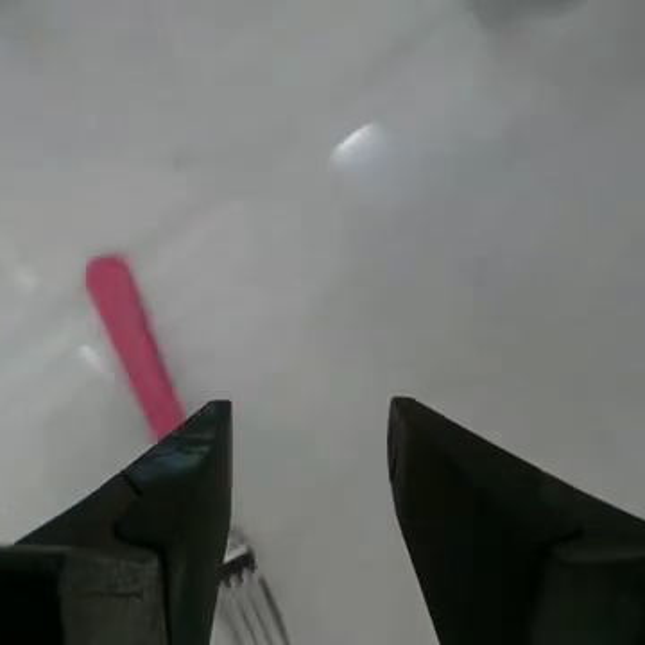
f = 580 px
The approach-axis offset between the TCP and the pink handle is fifteen centimetres.
The approach-axis offset between the TCP and the slim pink-handled metal fork at column 246, row 608 is ten centimetres.
To center the slim pink-handled metal fork at column 246, row 608 on the tool axis, the gripper moves one centimetre to the left and fifteen centimetres down.
The left-right offset of the pink handle with respect to the end effector is seven centimetres to the left.
